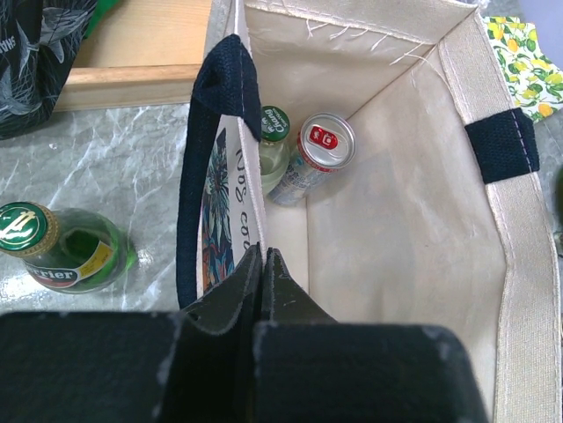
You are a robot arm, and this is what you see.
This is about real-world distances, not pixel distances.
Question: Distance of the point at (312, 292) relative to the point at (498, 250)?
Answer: 22.0 centimetres.

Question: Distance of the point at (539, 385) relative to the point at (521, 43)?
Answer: 62.4 centimetres.

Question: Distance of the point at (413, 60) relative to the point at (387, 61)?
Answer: 1.7 centimetres.

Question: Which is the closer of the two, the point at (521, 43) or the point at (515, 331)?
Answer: The point at (515, 331).

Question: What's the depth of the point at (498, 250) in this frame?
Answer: 20.4 centimetres.

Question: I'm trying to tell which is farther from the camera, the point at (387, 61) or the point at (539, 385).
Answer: The point at (387, 61).

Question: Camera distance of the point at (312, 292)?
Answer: 39.1 centimetres.

